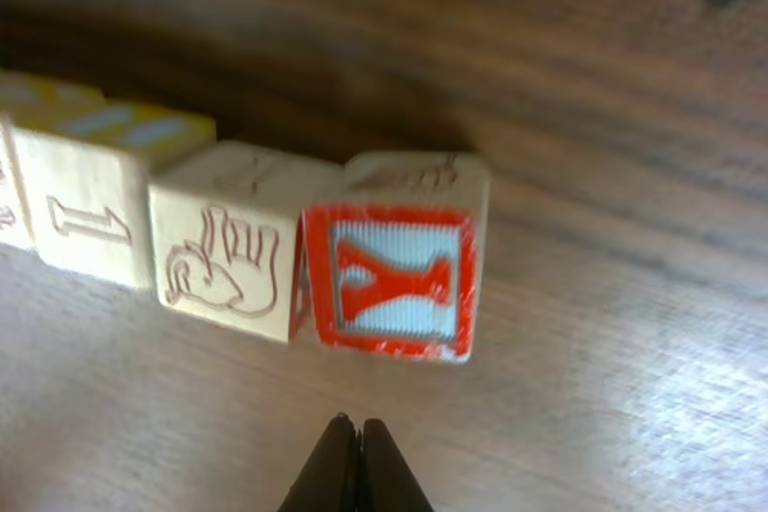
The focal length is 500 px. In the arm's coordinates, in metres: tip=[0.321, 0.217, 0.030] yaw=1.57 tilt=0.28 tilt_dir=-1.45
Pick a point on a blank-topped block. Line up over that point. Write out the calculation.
Blank-topped block: pixel (230, 200)
Where the gripper would land: (396, 330)
Gap right in the picture: about -0.026 m
Gap up in the picture: about 0.043 m
Picture right, in the arm's axes = (cos(yaw), sin(yaw)) = (cos(1.57), sin(1.57)) = (0.001, 1.000)
Picture up, in the arm's axes = (-sin(yaw), cos(yaw)) = (-1.000, 0.001)
Move = gap right * picture right + gap up * picture up = -0.026 * (0.001, 1.000) + 0.043 * (-1.000, 0.001) = (-0.043, -0.026) m
New position = tip + move = (0.321, 0.217) + (-0.043, -0.026) = (0.278, 0.191) m
Distance to move = sqrt((-0.043)^2 + (-0.026)^2) = 0.050 m
Lined up before the move (within 0.02 m)? 0.050 >= 0.02, so no
